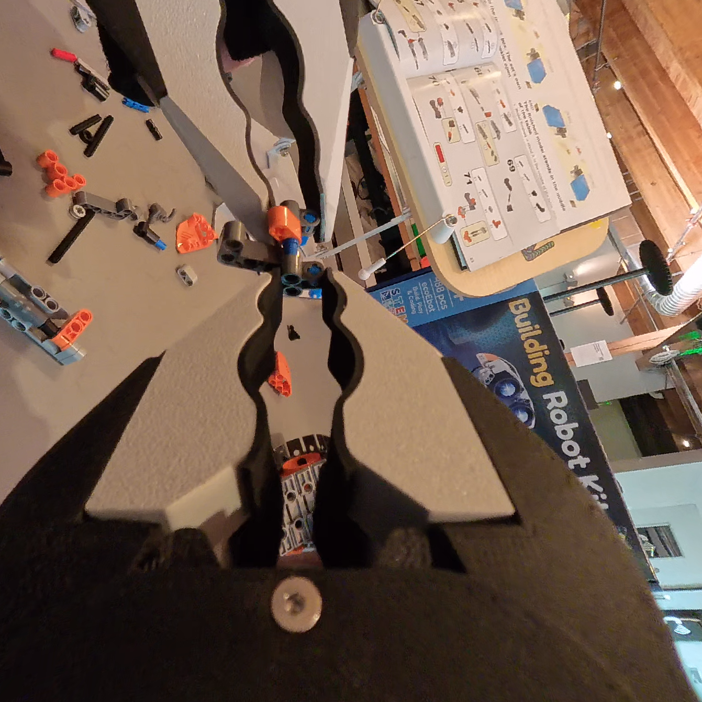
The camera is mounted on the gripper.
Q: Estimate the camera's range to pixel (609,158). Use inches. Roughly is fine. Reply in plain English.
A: Its depth is about 20 inches.
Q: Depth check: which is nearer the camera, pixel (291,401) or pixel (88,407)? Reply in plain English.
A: Should be pixel (88,407).
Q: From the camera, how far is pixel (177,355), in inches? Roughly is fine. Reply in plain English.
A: 4 inches.
